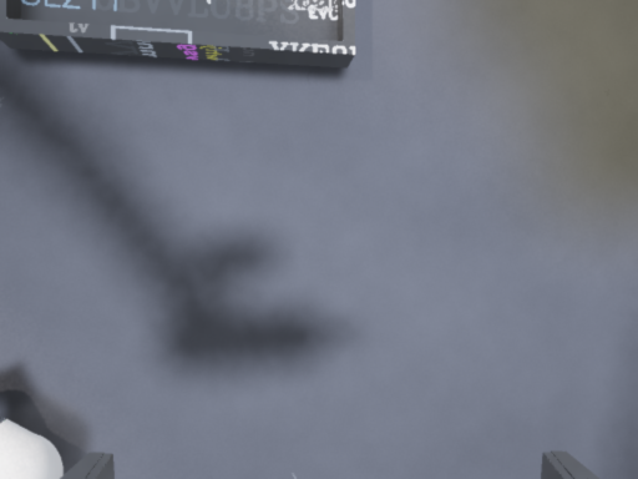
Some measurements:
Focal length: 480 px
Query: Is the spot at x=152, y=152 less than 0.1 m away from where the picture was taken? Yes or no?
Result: No
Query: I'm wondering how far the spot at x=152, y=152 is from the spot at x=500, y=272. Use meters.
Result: 0.165 m
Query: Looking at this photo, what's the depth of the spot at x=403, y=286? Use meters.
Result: 0.216 m
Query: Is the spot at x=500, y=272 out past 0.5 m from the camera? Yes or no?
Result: No
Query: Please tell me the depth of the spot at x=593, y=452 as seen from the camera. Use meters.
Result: 0.229 m
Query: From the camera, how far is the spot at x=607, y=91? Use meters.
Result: 0.236 m
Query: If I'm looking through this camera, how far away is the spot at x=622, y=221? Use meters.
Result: 0.235 m
